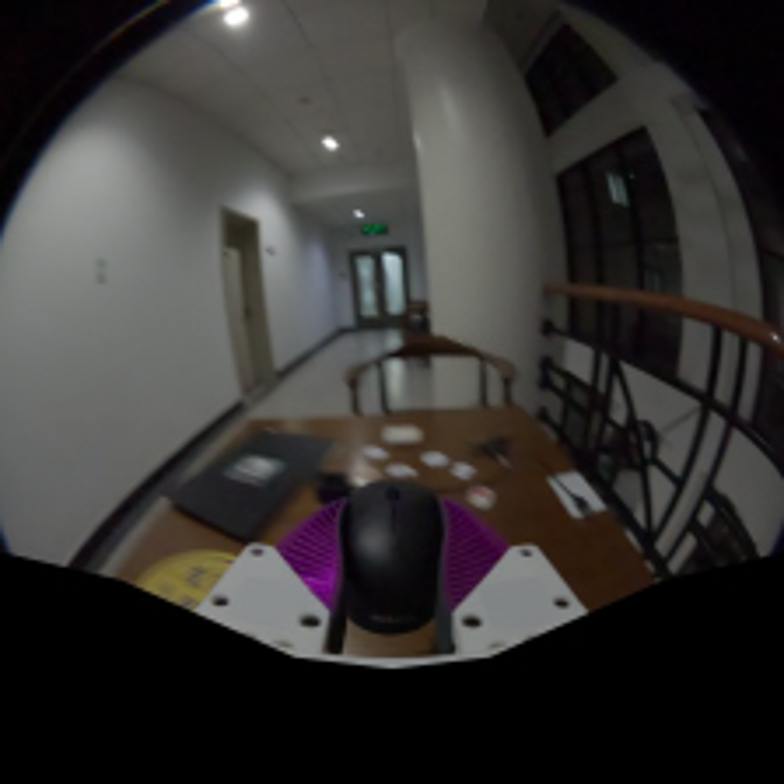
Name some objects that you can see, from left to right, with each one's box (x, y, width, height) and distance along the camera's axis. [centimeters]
- yellow disc: [136, 550, 98, 59], 25.8 cm
- black laptop: [172, 430, 160, 112], 43.1 cm
- small white object: [196, 546, 133, 108], 7.1 cm
- wooden chair: [346, 336, 172, 77], 137.8 cm
- small white object: [364, 444, 24, 18], 57.2 cm
- small white object: [382, 424, 42, 20], 61.1 cm
- small white object: [385, 462, 35, 18], 50.9 cm
- small white object: [420, 452, 28, 17], 53.2 cm
- small white object: [452, 462, 24, 18], 49.3 cm
- small white object: [452, 546, 132, 108], 7.2 cm
- small white object: [466, 486, 31, 25], 41.9 cm
- small white object: [550, 472, 56, 46], 41.5 cm

